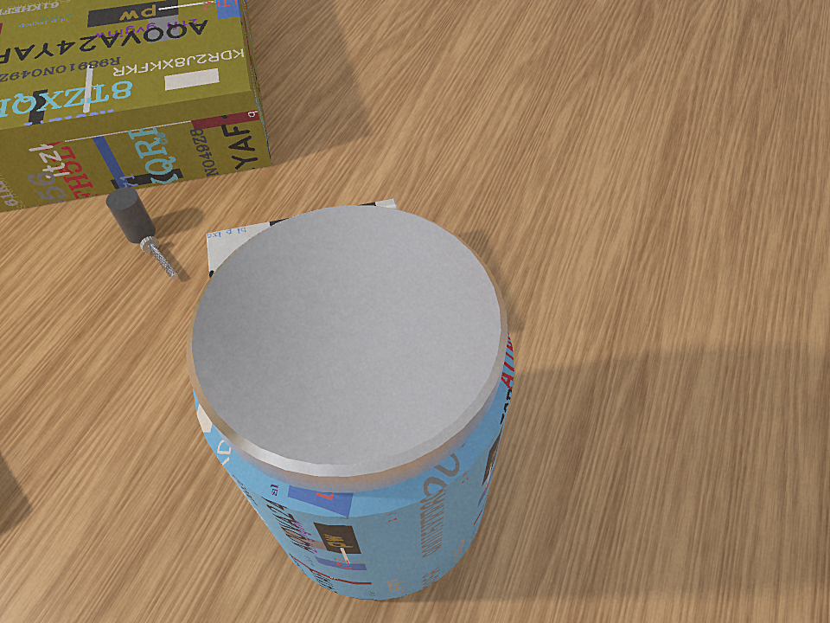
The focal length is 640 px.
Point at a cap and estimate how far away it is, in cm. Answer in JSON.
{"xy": [130, 215], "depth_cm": 33.5}
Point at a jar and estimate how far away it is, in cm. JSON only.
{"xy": [356, 391], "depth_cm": 15.1}
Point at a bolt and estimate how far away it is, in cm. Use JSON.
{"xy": [152, 247], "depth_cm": 34.1}
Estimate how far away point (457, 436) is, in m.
0.149
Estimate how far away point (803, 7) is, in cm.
47.1
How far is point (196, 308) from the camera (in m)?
0.166
